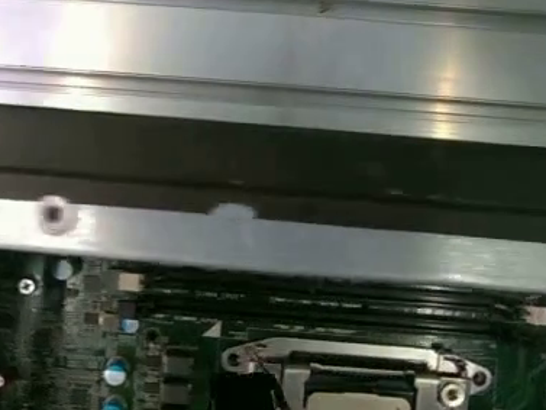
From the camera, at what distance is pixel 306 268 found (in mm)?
75

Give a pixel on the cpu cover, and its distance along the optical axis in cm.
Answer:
(351, 360), 22.6 cm

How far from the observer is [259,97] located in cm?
24.9

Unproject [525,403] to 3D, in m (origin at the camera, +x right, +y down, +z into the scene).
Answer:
(0.096, 0.076, 0.236)

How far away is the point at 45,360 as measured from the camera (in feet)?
0.707

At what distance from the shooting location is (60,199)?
0.071m

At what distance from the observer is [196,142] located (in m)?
0.072

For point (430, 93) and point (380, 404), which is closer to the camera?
point (380, 404)

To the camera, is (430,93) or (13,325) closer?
(13,325)

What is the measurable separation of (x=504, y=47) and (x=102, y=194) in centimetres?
23.3

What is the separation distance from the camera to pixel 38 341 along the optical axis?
0.215m

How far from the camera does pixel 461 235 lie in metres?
0.076

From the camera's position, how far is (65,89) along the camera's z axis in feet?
0.782

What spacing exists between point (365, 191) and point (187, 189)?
2.2 cm

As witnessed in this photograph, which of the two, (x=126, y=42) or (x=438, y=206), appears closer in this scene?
(x=438, y=206)

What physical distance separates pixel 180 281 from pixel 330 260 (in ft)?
0.493

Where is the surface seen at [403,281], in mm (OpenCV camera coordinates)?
(16, 10, 77)

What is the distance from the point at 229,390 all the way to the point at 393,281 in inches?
3.07
